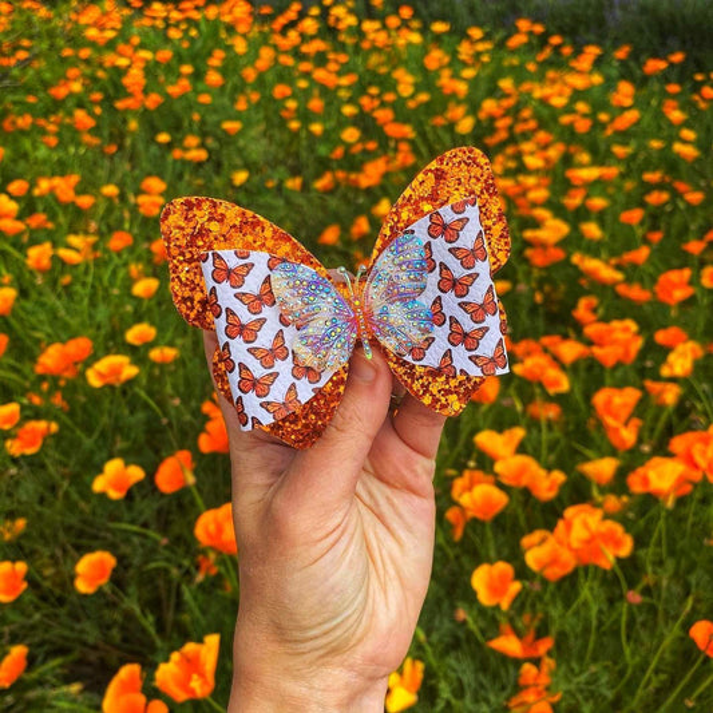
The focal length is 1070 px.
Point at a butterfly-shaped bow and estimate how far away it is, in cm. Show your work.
Position in the image: (345, 311)
Endpoints: (187, 321), (503, 262)
Span in pixels = sqrt((503 - 187)^2 + (321 - 262)^2) = 321 px
Real span: about 10.8 cm
Depth = focal length * real span / span in pixels = 1070 * 10.8 / 321 = 36.0 cm
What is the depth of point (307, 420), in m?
0.370
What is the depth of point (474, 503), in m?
0.497
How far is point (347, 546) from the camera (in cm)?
41.7
